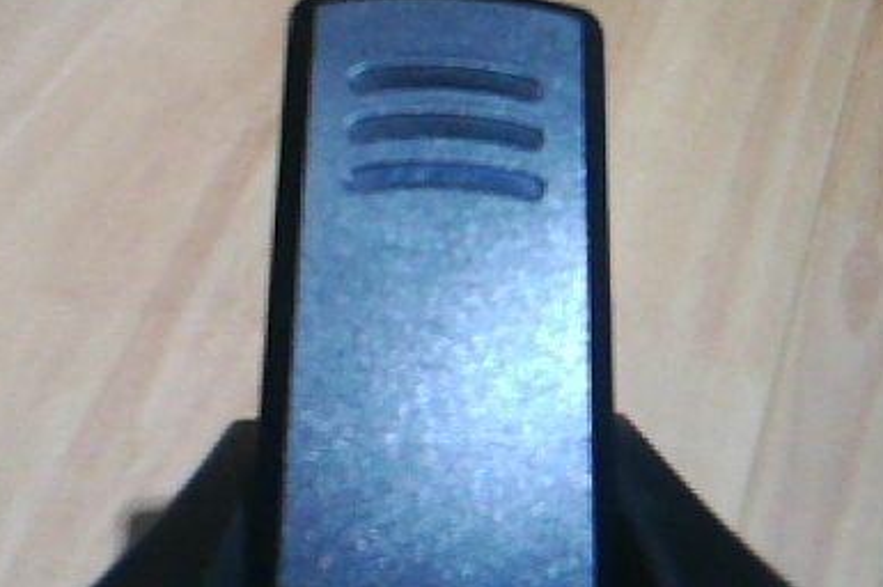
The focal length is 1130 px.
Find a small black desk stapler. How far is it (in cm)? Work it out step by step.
Position in the image: (432, 397)
Edges: (265, 391), (599, 418)
Size in the image = √((599 - 265)² + (418 - 391)²) = 335 px
True size ≈ 2.9 cm
Distance from the camera = focal length × true size / size in the image = 1130 × 2.9 / 335 = 9.8 cm
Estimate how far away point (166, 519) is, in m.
0.10
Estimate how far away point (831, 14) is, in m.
0.45
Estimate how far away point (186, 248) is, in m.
0.33
